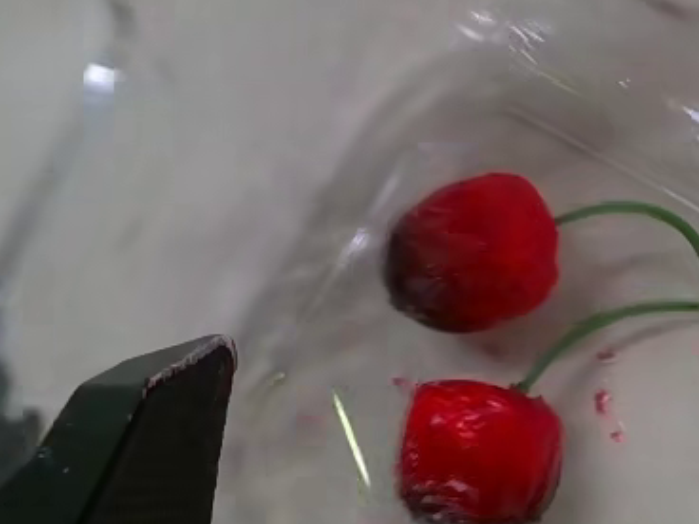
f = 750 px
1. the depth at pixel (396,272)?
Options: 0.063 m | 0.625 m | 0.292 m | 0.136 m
0.136 m
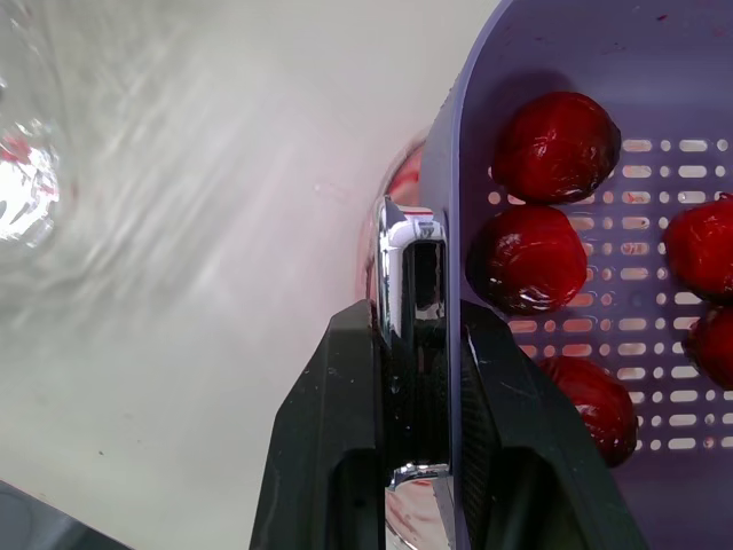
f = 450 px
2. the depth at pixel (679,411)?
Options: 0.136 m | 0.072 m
0.136 m
